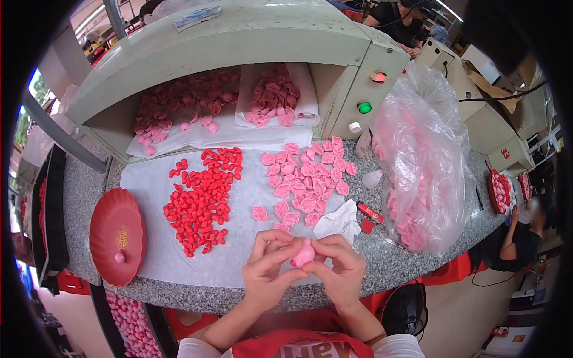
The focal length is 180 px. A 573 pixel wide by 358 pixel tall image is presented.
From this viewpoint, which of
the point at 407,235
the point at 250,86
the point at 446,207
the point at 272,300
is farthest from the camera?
the point at 250,86

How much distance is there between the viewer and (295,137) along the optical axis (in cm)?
41.9

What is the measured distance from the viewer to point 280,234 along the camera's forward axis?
0.238m

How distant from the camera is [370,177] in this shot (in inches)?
15.04

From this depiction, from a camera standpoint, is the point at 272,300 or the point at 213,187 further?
the point at 213,187

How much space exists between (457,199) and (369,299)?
0.505 m

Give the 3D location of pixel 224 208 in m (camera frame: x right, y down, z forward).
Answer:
(-0.134, 0.032, 0.364)

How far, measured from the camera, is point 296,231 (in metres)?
0.366

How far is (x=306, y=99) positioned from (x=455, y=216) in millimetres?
443

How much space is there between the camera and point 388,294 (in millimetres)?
531

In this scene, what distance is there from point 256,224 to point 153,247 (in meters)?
0.260

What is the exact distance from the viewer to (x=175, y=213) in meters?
0.343

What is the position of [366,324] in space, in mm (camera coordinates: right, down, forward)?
(144, 244, 253)

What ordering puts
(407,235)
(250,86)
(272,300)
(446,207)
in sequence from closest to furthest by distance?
(272,300) → (446,207) → (407,235) → (250,86)

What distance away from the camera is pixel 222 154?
40.3 cm

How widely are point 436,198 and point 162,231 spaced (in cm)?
61.6

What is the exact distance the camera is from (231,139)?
394 mm

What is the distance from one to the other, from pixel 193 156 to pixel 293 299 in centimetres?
39.6

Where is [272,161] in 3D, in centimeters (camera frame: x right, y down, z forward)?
(-3.7, -7.2, 40.0)

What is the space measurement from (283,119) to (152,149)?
1.180ft

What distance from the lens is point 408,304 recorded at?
48.0 centimetres

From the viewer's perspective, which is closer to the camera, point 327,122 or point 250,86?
point 327,122

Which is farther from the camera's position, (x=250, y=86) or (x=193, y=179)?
(x=250, y=86)
